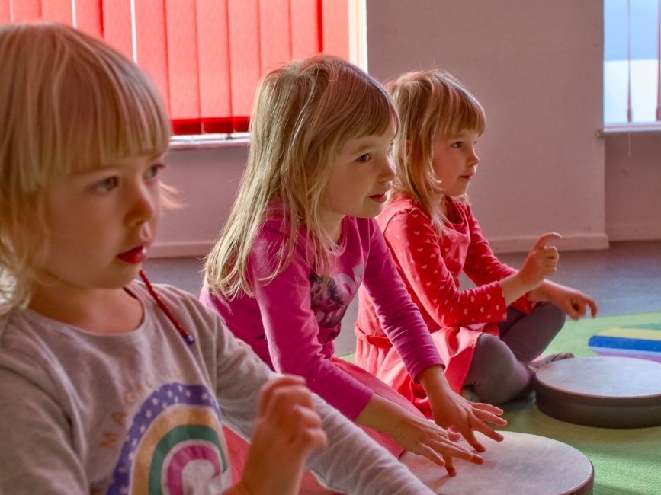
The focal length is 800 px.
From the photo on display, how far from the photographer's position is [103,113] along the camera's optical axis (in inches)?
25.1

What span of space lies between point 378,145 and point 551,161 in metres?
2.53

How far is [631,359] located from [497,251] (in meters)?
1.95

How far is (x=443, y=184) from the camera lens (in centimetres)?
171

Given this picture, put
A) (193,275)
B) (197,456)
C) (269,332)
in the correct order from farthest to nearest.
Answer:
(193,275) > (269,332) > (197,456)

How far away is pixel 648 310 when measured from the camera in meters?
2.46

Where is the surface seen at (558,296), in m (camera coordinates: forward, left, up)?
(1.77, -0.50, -0.11)

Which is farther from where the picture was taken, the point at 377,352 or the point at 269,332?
the point at 377,352

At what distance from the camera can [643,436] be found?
5.02 ft

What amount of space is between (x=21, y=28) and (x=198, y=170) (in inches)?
126

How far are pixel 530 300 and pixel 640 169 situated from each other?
2.22 metres

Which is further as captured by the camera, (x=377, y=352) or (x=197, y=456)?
(x=377, y=352)

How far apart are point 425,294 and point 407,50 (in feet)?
6.94

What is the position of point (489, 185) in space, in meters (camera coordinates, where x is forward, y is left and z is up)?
(3.61, -0.72, 0.28)

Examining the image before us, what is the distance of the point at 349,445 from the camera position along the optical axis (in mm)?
803

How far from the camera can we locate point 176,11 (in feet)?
12.0

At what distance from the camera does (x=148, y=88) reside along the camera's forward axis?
0.68 metres

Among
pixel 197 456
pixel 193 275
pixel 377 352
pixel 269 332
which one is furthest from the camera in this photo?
pixel 193 275

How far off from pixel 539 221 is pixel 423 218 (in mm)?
2151

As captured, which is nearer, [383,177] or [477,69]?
[383,177]

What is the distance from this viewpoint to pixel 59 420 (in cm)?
63

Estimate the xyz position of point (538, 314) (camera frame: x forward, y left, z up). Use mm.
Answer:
(1864, -485, -155)

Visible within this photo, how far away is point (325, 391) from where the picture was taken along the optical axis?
1134 mm
